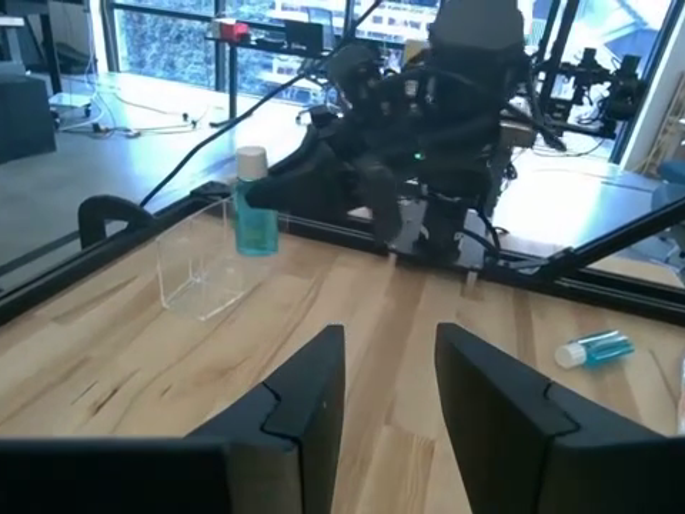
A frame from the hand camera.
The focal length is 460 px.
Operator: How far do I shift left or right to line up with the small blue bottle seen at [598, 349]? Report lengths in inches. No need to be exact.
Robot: That's 10 inches to the right.
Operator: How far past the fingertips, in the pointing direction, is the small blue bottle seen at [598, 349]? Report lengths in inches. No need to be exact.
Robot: 13 inches ahead.
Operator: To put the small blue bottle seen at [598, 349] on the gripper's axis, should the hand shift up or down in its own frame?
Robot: Shift down.
